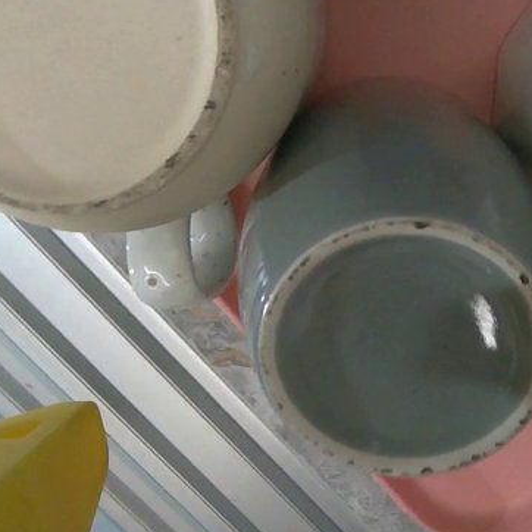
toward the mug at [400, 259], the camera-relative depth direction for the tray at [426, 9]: closer
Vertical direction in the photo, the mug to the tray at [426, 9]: up.
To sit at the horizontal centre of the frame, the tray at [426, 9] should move left.
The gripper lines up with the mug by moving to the right.
